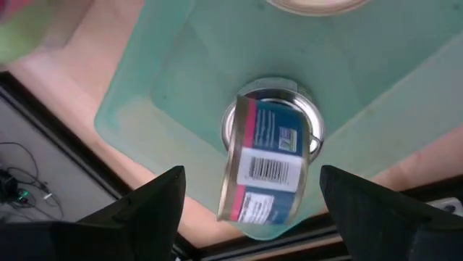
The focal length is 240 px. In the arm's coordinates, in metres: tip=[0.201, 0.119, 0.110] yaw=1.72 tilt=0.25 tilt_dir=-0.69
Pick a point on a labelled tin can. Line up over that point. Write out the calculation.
Labelled tin can: at (269, 147)
Spot straight below the gripper: (263, 124)
Offset right in the picture ≈ 0.005 m
Offset up in the picture ≈ -0.011 m
Picture right, in the arm's axes = (cos(yaw), sin(yaw)) = (cos(1.72), sin(1.72)) = (-0.149, 0.989)
Picture up, in the arm's axes = (-sin(yaw), cos(yaw)) = (-0.989, -0.149)
Move = offset right × picture right + offset up × picture up = 0.005 × (-0.149, 0.989) + (-0.011) × (-0.989, -0.149) = (0.010, 0.007) m
Target = tip + move = (0.201, 0.119) + (0.010, 0.007) = (0.211, 0.126) m
Distance to move = √(0.010² + 0.007²) = 0.012 m
Lined up to begin with (within 0.02 m)? 0.012 < 0.02, so yes
